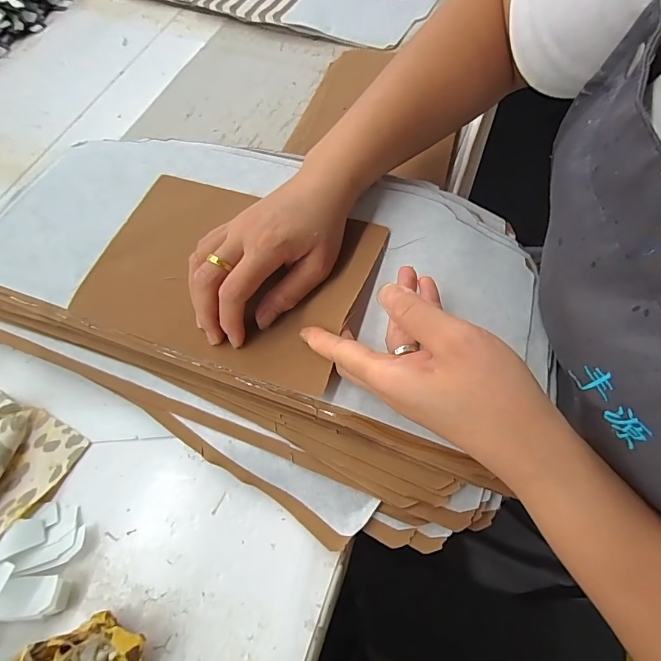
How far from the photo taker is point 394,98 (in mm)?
283

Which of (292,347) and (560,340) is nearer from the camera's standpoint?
(560,340)

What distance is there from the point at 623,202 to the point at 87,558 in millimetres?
355

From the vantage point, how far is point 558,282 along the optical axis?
21.0cm

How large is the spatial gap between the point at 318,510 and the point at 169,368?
13.7cm

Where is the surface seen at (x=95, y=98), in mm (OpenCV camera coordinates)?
(-283, -279, 480)

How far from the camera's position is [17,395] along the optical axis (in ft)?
1.019

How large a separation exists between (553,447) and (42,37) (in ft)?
2.492

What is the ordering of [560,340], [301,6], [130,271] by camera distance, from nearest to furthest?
[560,340], [130,271], [301,6]

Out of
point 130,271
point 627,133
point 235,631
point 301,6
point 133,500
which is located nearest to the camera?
point 627,133

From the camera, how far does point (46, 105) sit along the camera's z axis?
47.4cm

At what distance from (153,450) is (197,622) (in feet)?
0.370

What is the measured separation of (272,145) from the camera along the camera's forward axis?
0.429 m

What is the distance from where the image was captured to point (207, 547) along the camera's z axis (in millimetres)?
256

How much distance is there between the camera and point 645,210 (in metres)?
0.152

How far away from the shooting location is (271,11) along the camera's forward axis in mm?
518

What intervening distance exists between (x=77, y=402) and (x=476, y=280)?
31.0 cm

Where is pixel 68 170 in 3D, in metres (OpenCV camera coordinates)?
(-0.233, -0.142, 0.355)

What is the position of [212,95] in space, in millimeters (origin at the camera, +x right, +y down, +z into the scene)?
(-138, -276, 468)

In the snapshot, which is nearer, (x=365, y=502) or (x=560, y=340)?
(x=560, y=340)

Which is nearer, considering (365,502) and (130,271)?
(365,502)

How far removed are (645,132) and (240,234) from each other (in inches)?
8.05

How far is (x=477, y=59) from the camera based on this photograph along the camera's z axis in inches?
11.35
